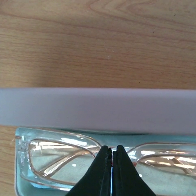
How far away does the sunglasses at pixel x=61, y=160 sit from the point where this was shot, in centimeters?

13.5

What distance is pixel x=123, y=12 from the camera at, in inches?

5.3

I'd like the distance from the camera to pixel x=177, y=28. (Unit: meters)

0.124

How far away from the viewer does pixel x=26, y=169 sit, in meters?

0.134

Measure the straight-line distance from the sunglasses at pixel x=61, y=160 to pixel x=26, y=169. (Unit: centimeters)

2.9

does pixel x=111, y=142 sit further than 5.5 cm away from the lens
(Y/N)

Y

